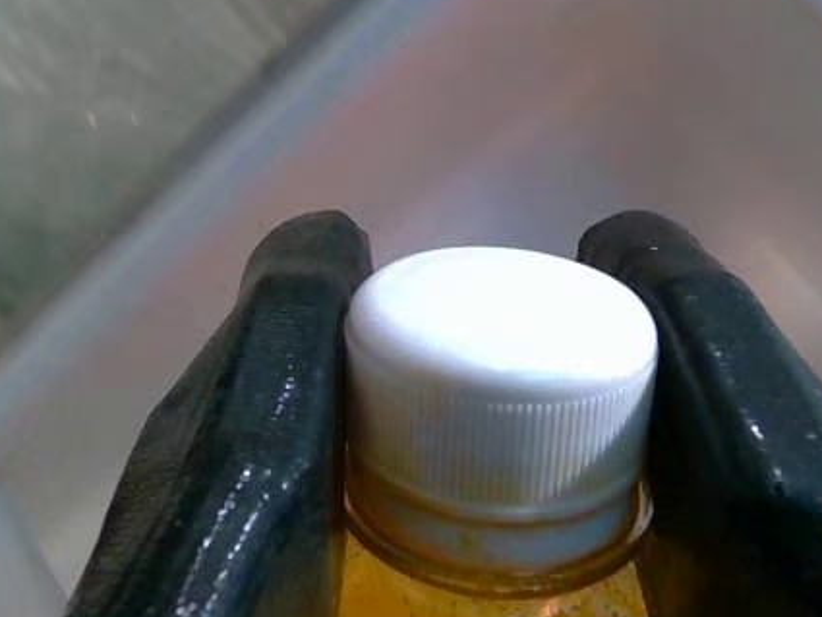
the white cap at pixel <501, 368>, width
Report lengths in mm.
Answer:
25 mm
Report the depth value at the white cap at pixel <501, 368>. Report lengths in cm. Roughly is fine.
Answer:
6 cm
